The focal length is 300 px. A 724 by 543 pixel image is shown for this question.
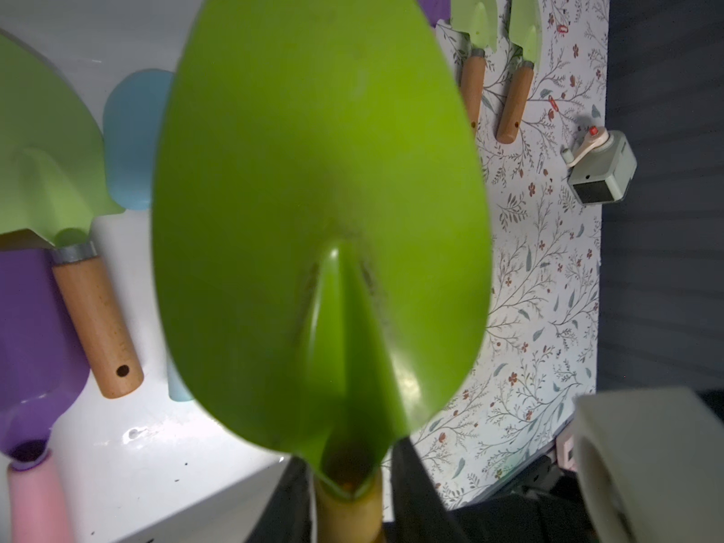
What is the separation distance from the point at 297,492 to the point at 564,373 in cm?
57.8

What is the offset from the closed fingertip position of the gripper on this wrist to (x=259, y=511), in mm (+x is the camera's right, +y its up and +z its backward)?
(-78, -127, -143)

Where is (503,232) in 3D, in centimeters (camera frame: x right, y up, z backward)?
(18.3, 4.8, -40.1)

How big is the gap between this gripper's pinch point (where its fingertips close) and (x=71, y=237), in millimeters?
176

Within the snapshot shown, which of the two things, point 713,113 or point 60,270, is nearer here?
point 60,270

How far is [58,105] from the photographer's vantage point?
0.160m

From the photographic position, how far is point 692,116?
0.464 meters

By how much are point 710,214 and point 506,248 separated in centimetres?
32.8

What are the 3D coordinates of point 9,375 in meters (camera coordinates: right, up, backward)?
(-0.167, -0.046, -0.138)

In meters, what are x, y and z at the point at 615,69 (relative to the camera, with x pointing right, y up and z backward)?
(0.428, 0.322, -0.529)

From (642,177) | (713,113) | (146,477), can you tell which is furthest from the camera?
(642,177)

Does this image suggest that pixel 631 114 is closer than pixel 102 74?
No

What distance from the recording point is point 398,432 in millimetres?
65

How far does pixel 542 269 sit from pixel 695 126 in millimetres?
301

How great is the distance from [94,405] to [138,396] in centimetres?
2.3

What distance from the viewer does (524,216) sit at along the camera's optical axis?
0.422 m

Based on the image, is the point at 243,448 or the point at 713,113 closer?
the point at 243,448

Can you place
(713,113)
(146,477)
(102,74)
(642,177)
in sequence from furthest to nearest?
(642,177) > (713,113) > (146,477) > (102,74)

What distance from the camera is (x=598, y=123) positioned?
1.656 feet

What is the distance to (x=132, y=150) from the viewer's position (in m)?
0.171

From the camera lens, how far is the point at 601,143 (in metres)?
0.442

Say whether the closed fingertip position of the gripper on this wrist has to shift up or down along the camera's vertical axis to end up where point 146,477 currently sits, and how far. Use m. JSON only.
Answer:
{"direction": "down", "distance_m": 0.082}

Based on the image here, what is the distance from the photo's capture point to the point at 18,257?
0.143 meters

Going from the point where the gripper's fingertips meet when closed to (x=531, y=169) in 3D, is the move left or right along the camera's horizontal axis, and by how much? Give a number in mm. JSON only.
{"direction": "right", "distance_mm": 231}

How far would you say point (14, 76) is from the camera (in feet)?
0.479

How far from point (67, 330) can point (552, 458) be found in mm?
648

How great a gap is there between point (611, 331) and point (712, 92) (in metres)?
0.371
